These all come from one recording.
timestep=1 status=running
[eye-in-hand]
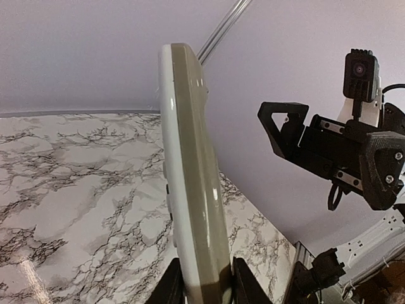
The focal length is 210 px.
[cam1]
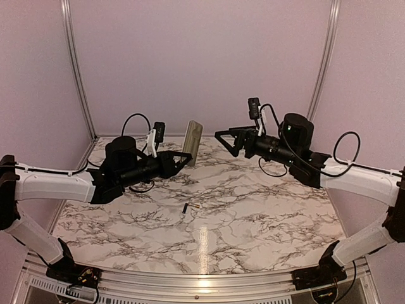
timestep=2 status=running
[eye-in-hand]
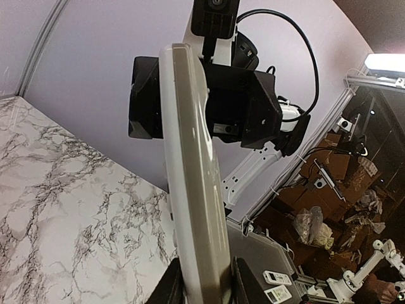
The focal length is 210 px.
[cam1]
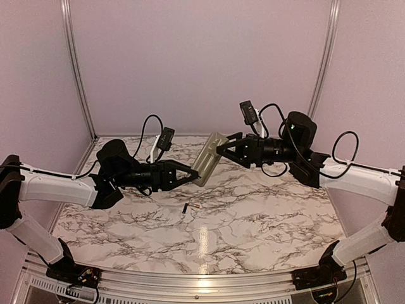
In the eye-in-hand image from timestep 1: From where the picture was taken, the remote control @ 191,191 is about 7 centimeters away.
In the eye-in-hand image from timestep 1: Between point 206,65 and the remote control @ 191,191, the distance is 79 centimeters.
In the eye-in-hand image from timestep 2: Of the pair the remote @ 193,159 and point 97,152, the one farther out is point 97,152.
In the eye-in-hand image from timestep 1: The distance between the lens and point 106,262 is 28 centimeters.
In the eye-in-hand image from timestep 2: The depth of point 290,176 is 77 centimeters.
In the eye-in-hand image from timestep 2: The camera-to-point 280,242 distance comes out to 92 centimeters.
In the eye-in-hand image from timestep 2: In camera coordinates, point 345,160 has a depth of 232 centimeters.
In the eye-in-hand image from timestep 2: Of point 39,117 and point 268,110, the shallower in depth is point 268,110.
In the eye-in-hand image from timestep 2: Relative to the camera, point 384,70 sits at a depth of 45 centimeters.
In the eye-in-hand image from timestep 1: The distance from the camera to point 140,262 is 32 centimeters.
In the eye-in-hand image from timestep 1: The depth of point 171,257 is 37 centimeters.
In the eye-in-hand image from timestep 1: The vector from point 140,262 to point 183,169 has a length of 32 centimeters.
